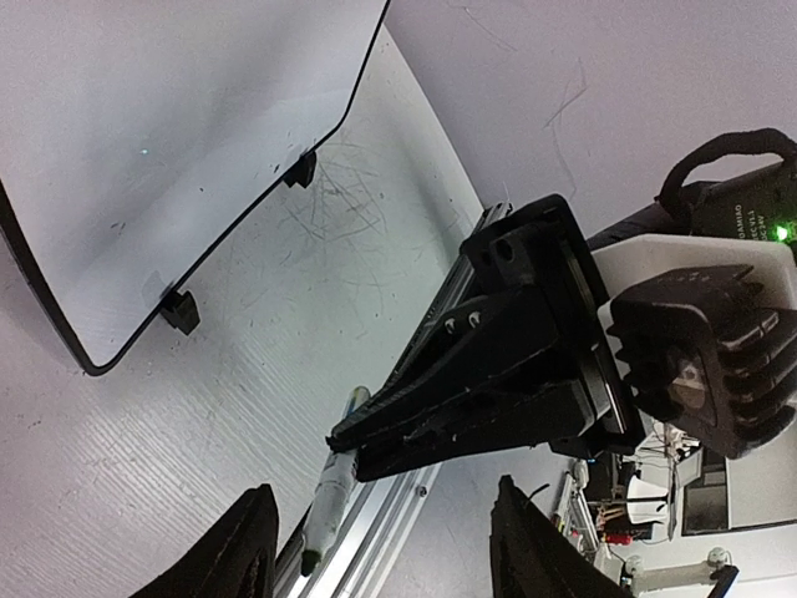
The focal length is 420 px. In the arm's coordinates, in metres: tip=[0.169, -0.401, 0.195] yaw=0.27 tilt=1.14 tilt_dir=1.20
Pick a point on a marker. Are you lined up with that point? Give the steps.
Marker: at (336, 482)
Going straight down, the gripper lands at: (132, 454)
Error right in the image ≈ 0.014 m
Error up in the image ≈ 0.002 m
Image right, in the arm's axes = (cos(yaw), sin(yaw)) = (cos(0.27), sin(0.27)) = (0.964, 0.267)
Image up, in the arm's axes = (-sin(yaw), cos(yaw)) = (-0.267, 0.964)
Move = error right * image right + error up * image up = 0.014 * (0.964, 0.267) + 0.002 * (-0.267, 0.964) = (0.013, 0.006) m
Goal = tip + move = (0.169, -0.401) + (0.013, 0.006) = (0.182, -0.395) m
Distance to move = sqrt(0.013^2 + 0.006^2) = 0.014 m
Lined up (within 0.02 m)? 0.014 < 0.02, so yes
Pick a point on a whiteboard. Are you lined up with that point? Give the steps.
Whiteboard: at (153, 117)
Going straight down, the gripper lands at: (132, 454)
Error right in the image ≈ -0.058 m (measured in the arm's xy plane; from this camera angle, the point appears right of the landing spot)
Error up in the image ≈ 0.120 m
Image right, in the arm's axes = (cos(yaw), sin(yaw)) = (cos(0.27), sin(0.27)) = (0.964, 0.267)
Image up, in the arm's axes = (-sin(yaw), cos(yaw)) = (-0.267, 0.964)
Move = error right * image right + error up * image up = -0.058 * (0.964, 0.267) + 0.120 * (-0.267, 0.964) = (-0.088, 0.100) m
Goal = tip + move = (0.169, -0.401) + (-0.088, 0.100) = (0.081, -0.301) m
Distance to move = sqrt((-0.088)^2 + 0.100^2) = 0.133 m
Lined up (within 0.02 m)? 0.133 >= 0.02, so no
